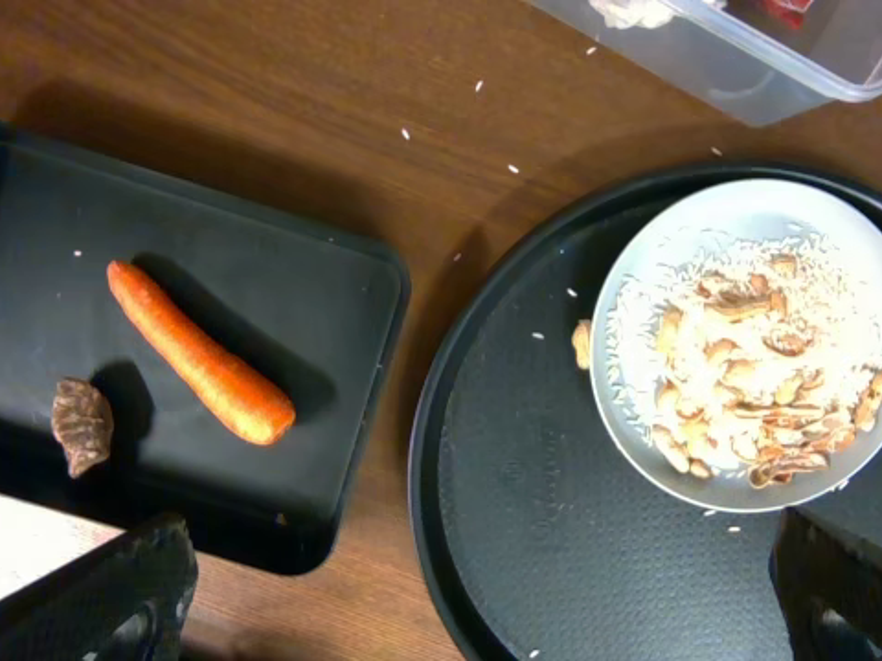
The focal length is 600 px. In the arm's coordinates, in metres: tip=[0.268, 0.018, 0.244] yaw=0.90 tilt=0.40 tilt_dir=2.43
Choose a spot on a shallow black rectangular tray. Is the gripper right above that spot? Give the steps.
Shallow black rectangular tray: at (10, 239)
Where the gripper would land: (478, 363)
Offset right in the picture ≈ -0.269 m
Offset up in the picture ≈ 0.069 m
Picture right, in the arm's axes = (cos(yaw), sin(yaw)) = (cos(0.90), sin(0.90)) = (0.622, 0.783)
Picture up, in the arm's axes = (-sin(yaw), cos(yaw)) = (-0.783, 0.622)
Move = offset right * picture right + offset up * picture up = -0.269 * (0.622, 0.783) + 0.069 * (-0.783, 0.622) = (-0.221, -0.168) m
New position = tip + move = (0.268, 0.018) + (-0.221, -0.168) = (0.047, -0.150) m
Length of the move = sqrt((-0.221)^2 + (-0.168)^2) = 0.278 m
Lined up (within 0.02 m)? 0.278 >= 0.02, so no
